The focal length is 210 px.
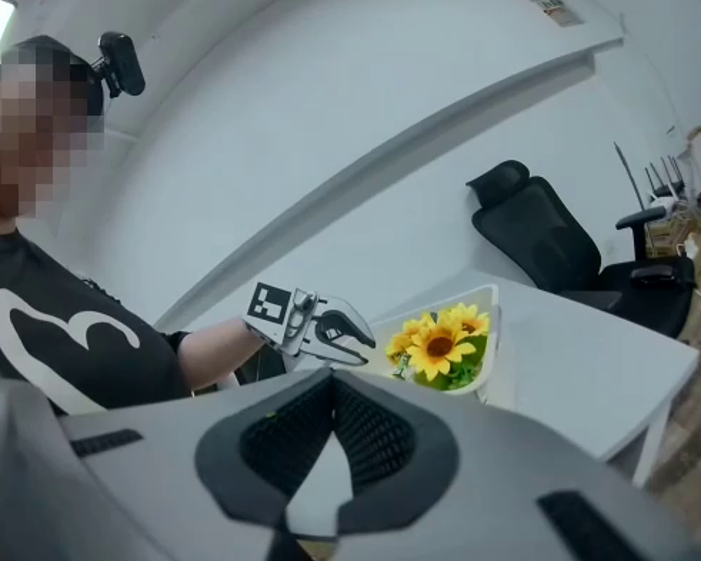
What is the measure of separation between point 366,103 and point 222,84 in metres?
1.017

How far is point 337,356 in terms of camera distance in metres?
0.312

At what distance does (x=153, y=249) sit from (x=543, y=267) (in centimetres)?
235.4

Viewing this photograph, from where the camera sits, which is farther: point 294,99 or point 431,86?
point 294,99

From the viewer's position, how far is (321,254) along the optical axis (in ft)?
3.777

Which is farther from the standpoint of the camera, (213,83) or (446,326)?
(213,83)

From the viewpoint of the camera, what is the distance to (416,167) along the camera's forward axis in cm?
97.3

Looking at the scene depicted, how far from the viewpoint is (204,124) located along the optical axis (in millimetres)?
1026

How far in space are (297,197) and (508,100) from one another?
126.2cm

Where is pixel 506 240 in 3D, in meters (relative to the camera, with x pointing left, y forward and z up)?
(-0.646, 0.780, 0.157)

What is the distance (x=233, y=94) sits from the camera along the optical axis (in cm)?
95.5

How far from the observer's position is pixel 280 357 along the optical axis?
108.3 centimetres

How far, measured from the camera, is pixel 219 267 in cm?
120.3

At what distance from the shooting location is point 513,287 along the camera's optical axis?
21.90 inches

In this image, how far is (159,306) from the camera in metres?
1.341

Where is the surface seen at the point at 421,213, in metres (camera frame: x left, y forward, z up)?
(-0.355, 1.012, 0.329)

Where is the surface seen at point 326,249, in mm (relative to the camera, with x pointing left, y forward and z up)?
(130, 1141, 168)

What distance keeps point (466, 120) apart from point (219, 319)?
1.949 metres

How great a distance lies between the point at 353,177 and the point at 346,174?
0.215ft

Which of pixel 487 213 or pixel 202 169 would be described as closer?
pixel 487 213

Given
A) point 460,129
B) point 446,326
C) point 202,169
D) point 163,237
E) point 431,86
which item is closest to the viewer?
point 446,326

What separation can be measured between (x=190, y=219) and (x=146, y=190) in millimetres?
656

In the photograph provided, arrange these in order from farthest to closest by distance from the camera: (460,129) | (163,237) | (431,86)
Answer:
1. (163,237)
2. (460,129)
3. (431,86)
